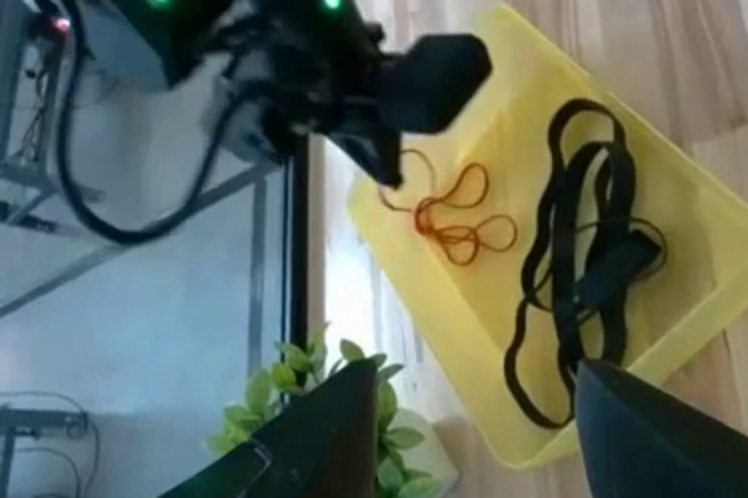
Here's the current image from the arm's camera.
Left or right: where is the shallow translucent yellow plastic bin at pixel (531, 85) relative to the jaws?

I'm going with right.

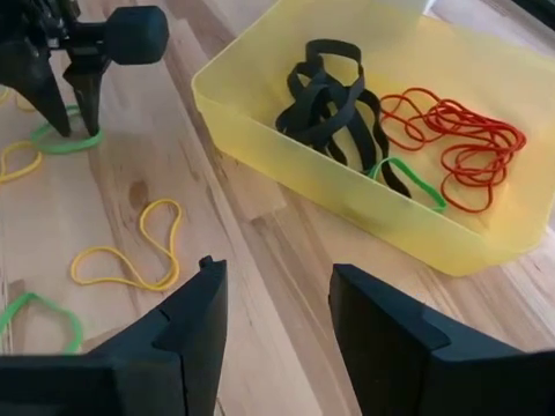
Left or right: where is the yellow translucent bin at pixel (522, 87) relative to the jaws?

I'm going with right.

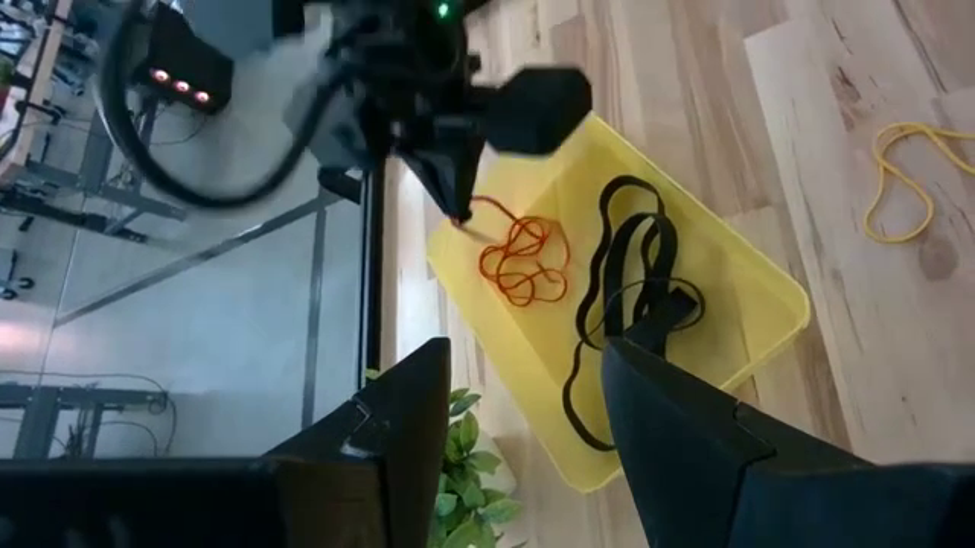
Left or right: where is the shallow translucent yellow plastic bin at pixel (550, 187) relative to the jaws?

I'm going with right.

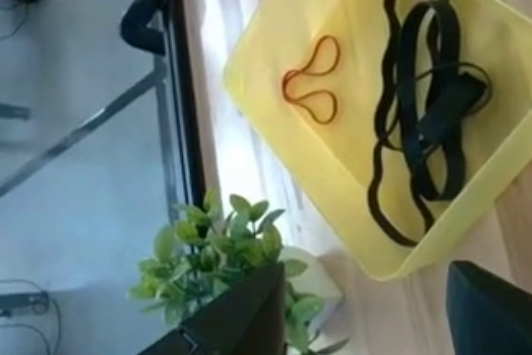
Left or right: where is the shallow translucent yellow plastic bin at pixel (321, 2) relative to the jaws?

I'm going with left.

